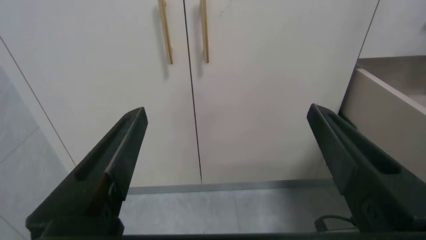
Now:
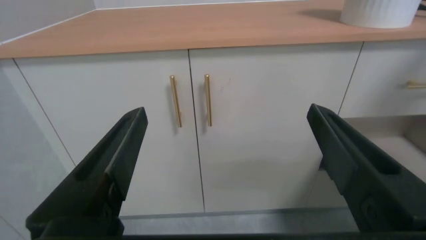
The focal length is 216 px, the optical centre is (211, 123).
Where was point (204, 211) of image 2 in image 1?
[201, 182]
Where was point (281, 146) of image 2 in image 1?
[290, 97]
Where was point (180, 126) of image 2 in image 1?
[170, 63]
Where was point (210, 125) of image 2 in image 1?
[206, 62]
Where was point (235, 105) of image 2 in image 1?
[237, 37]
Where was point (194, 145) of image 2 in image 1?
[188, 94]
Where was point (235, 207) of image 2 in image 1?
[236, 178]
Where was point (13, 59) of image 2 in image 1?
out of view
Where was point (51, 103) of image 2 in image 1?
[14, 30]
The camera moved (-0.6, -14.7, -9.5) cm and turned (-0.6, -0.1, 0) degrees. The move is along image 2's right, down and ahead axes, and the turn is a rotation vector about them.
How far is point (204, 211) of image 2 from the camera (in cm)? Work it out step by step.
Match in image 1: (201, 182)
Lens distortion: small
With the camera's turn undone = (201, 182) rotated by (0.6, 0.1, 0) degrees = (201, 180)
Shift in y = 180 − 211 = -31 px
Pixels from centre = 180 − 123 = 57 px
Depth = (focal length × move down − pixels from centre × move ahead) ÷ shift = (216 × (-14.7) − 57 × (-9.5)) ÷ (-31) = (-3175.2 − (-541.5)) ÷ (-31) = -2633.7 ÷ (-31) = 85.0 cm
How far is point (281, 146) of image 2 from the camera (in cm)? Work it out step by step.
Match in image 1: (290, 97)
Lens distortion: small
With the camera's turn undone = (290, 97) rotated by (0.6, 0.1, 0) degrees = (291, 95)
Shift in y = 95 − 146 = -51 px
Pixels from centre = 95 − 123 = -28 px
Depth = (focal length × move down − pixels from centre × move ahead) ÷ shift = (216 × (-14.7) − (-28) × (-9.5)) ÷ (-51) = (-3175.2 − 266) ÷ (-51) = -3441.2 ÷ (-51) = 67.5 cm
